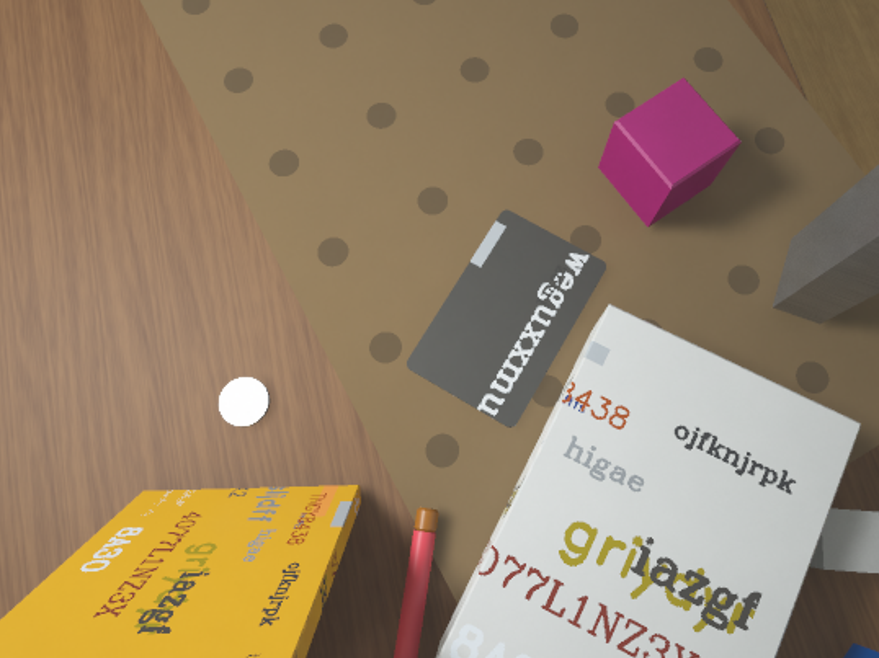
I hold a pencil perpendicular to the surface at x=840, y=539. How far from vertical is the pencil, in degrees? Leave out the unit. 0
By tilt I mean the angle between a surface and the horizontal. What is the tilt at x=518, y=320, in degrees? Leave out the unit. 0
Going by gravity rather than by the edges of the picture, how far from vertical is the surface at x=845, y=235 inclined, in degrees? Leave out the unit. 0
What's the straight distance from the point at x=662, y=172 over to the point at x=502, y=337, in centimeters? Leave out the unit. 9.3
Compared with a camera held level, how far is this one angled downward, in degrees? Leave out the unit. 74
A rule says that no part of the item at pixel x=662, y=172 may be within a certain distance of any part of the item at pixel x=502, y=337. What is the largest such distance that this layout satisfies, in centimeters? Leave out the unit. 2.6
